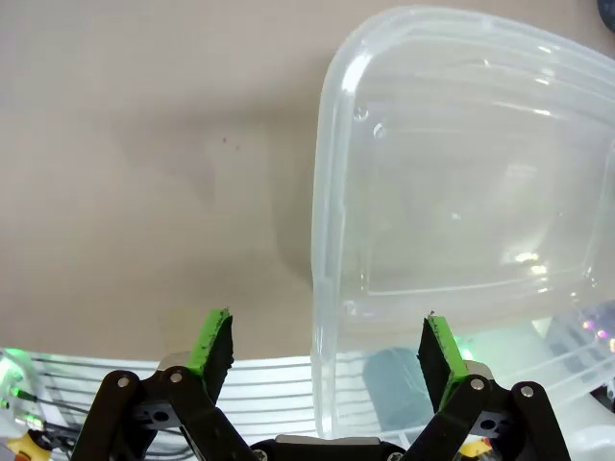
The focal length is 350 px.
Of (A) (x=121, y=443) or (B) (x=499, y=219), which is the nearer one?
(A) (x=121, y=443)

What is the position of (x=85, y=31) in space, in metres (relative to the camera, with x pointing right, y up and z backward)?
(-0.127, 0.117, -0.145)

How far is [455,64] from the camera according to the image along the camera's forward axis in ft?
0.597

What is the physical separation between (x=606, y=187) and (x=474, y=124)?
17.6cm

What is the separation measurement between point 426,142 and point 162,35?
0.165 m

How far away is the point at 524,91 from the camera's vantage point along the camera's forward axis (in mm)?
193

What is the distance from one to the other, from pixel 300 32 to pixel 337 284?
0.506ft

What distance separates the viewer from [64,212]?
183mm

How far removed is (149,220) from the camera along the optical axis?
0.637 feet

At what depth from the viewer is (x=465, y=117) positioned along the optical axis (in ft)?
0.641

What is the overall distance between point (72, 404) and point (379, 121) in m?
0.570

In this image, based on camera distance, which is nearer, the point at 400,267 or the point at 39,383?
the point at 400,267

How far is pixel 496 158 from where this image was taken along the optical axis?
0.209 metres

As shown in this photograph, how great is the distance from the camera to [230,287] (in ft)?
0.716

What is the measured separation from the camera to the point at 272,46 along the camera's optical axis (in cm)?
16.7

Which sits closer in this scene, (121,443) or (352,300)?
(121,443)

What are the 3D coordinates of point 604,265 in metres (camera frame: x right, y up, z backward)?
(0.314, -0.032, -0.270)

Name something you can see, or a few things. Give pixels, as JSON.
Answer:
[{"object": "clear tub", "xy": [327, 192]}]
